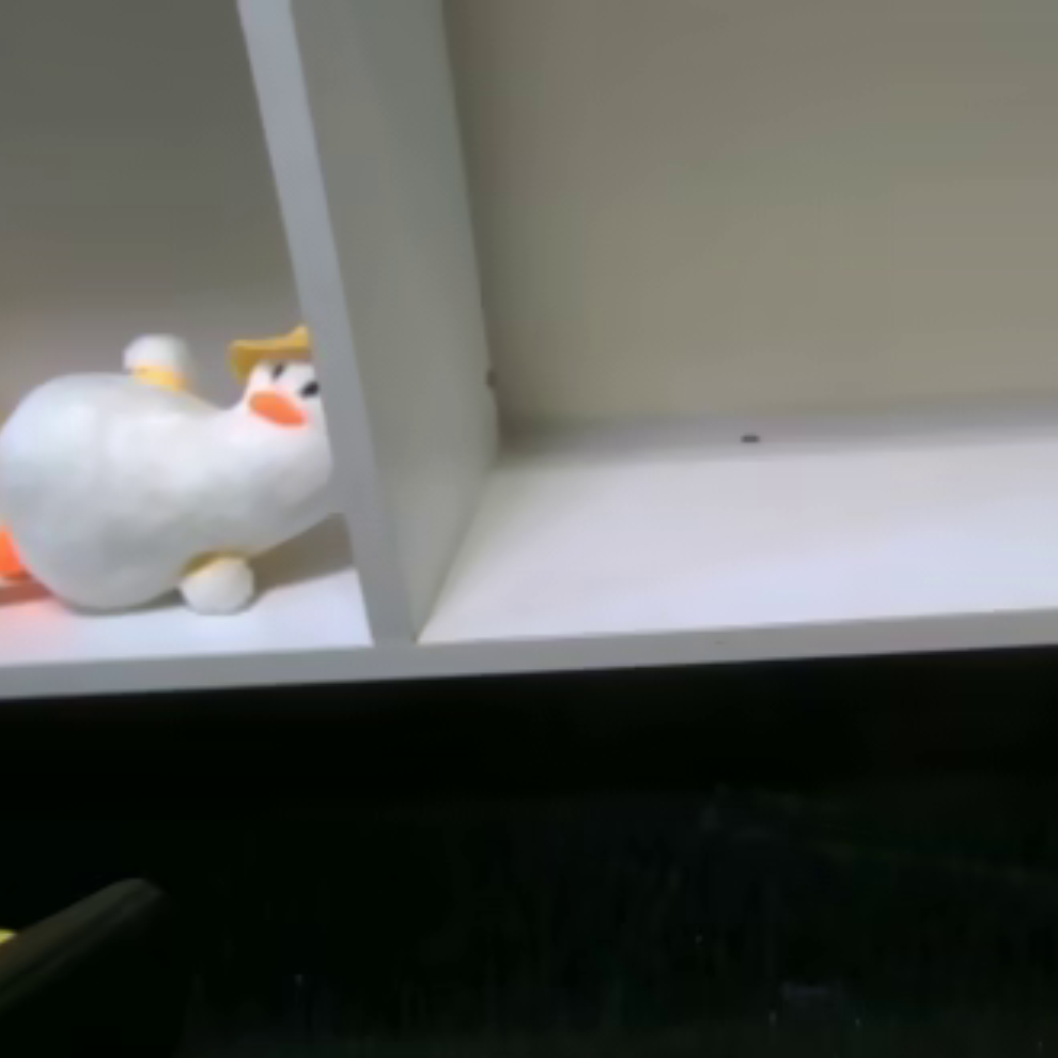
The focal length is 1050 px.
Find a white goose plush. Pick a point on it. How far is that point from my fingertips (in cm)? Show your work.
Where the fingertips would meet: at (683, 910), depth ≈ 9.9 cm
White goose plush: at (155, 485), depth ≈ 31.7 cm
Forward = object depth - fingertip depth = 31.7 - 9.9 = 21.8 cm
Right of the fingertips ≈ -15.9 cm
Down from the fingertips ≈ -6.1 cm
Total distance = √(forward² + right² + down²) = √(21.8² + (-15.9)² + (-6.1)²) = 27.7 cm
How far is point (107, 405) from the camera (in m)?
0.32
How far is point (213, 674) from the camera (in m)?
0.32
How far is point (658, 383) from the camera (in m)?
0.47
